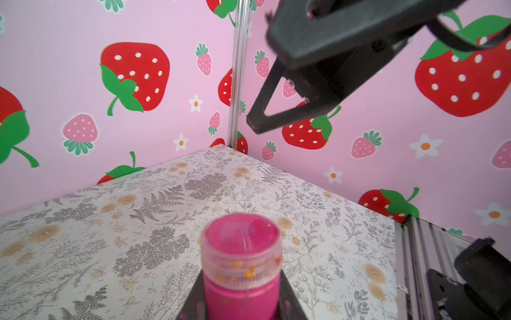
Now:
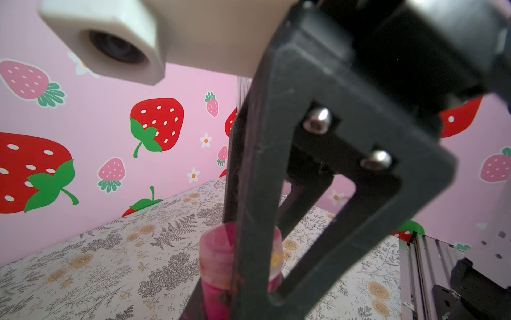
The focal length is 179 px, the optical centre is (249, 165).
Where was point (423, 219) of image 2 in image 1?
[419, 201]
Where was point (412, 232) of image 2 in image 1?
[407, 214]
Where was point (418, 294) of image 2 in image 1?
[411, 277]
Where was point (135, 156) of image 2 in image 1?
[109, 114]
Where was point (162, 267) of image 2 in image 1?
[142, 243]
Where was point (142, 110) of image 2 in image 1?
[116, 55]
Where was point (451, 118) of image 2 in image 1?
[476, 94]
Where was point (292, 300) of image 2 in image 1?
moved
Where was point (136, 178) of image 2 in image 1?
[112, 141]
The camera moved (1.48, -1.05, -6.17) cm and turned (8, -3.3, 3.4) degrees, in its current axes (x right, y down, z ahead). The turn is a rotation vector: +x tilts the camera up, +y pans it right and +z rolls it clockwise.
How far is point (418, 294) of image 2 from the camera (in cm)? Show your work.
In image 1: (411, 277)
Lens distortion: small, but non-square pixels can throw off triangulation
Depth by eye ~ 39.9 cm
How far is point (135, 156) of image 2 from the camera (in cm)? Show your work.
In image 1: (109, 114)
Lens distortion: small
With the camera's turn undone = (109, 114) rotated by (-8, 3.3, -3.4) degrees = (126, 149)
Parallax in x = 126 - 135 = -9 px, too small to triangulate
Depth by eye ~ 58.0 cm
